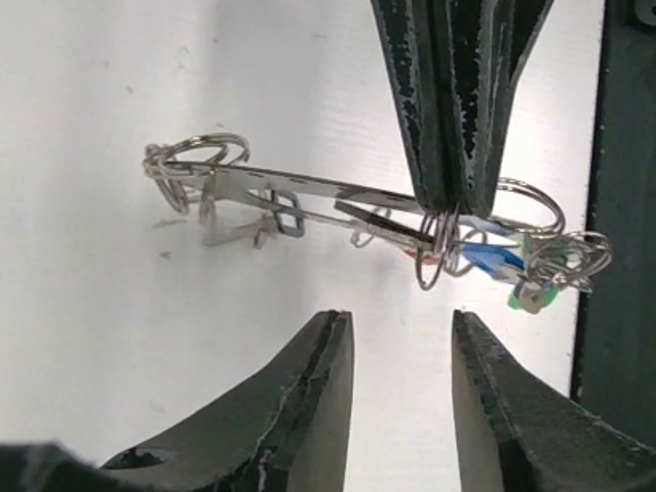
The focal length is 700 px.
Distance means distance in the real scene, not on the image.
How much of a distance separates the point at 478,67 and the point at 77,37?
0.990 ft

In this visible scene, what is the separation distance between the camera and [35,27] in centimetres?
36.1

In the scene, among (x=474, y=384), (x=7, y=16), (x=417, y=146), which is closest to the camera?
(x=474, y=384)

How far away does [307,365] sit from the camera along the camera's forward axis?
109 millimetres

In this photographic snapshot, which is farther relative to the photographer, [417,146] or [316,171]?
[316,171]

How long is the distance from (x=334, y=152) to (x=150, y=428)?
0.171m

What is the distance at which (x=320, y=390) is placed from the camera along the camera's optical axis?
0.322ft

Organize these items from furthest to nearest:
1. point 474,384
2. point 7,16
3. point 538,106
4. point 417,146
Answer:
1. point 538,106
2. point 7,16
3. point 417,146
4. point 474,384

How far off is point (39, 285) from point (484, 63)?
0.302 m

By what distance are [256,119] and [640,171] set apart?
22.9 cm

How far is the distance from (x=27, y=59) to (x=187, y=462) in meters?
0.336

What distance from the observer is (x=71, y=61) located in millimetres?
362

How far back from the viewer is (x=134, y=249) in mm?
364

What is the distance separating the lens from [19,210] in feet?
1.175

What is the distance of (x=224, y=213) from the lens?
0.370 metres

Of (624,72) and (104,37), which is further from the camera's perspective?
(624,72)

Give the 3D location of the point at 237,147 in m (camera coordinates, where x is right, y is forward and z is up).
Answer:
(-0.047, 0.371, 0.051)

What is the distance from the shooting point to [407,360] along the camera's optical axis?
1.252 feet

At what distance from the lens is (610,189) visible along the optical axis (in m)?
0.397

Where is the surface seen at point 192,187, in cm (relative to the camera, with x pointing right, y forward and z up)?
(-6.9, 36.8, 3.0)

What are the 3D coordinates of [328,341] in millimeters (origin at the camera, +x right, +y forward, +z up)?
(0, 122, -16)

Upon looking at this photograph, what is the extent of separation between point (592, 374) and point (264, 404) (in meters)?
0.347

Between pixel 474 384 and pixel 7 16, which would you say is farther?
pixel 7 16
